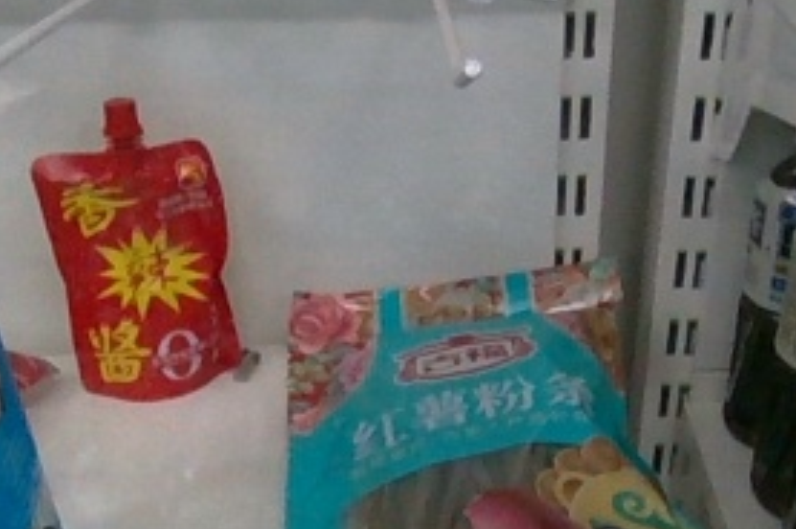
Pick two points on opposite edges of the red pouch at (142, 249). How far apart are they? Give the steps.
Physical size: about 17.6 cm
Endpoints: (106, 100), (177, 394)
Size in the image = sqrt((177 - 106)^2 + (394 - 100)^2) = 302 px
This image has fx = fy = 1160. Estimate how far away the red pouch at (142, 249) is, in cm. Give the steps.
Depth = focal length * physical size / size in the image = 1160 * 17.6 / 302 = 67.6 cm
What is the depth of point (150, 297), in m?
0.651
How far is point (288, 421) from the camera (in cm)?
63.2
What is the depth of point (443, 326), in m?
0.675
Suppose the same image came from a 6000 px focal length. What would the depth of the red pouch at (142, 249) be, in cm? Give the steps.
Depth = focal length * physical size / size in the image = 6000 * 17.6 / 302 = 349.7 cm
